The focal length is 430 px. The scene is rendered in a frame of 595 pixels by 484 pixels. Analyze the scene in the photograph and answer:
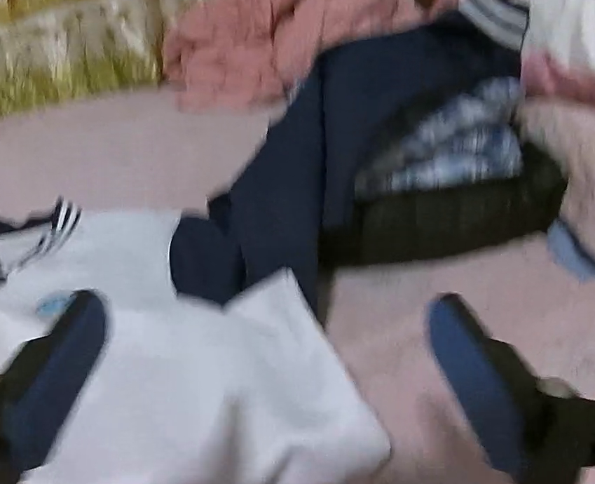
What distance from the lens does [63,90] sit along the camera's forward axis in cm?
117.4

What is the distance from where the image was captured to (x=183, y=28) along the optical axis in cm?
103.9

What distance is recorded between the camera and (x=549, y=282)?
0.32 metres

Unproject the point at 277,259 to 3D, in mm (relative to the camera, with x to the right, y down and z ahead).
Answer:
(-14, 12, 307)

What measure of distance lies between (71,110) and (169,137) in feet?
1.71

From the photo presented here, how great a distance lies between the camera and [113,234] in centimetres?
46.9

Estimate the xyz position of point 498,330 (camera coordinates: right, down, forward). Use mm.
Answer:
(146, 68, 286)

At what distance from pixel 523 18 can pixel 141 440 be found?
1.556 feet

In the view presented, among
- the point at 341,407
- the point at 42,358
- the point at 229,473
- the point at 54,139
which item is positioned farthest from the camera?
the point at 54,139

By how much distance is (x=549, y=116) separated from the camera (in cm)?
34.3

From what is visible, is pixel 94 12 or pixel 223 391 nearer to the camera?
pixel 223 391

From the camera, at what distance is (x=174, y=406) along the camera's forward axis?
0.24 m

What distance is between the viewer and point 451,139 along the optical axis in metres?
0.34

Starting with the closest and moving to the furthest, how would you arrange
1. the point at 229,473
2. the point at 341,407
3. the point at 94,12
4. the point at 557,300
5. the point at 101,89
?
the point at 229,473, the point at 341,407, the point at 557,300, the point at 94,12, the point at 101,89

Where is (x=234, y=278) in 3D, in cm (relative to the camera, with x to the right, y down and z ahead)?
(-5.0, 3.0, 34.4)

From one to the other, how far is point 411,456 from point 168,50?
1187 millimetres

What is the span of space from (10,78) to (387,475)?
1.49 meters

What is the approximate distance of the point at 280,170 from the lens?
36.3cm

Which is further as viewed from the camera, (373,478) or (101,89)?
(101,89)

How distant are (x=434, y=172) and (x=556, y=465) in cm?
31.8

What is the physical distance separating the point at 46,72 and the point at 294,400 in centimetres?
135.2

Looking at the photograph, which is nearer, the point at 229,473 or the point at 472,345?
the point at 472,345

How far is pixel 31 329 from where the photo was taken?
0.28 m
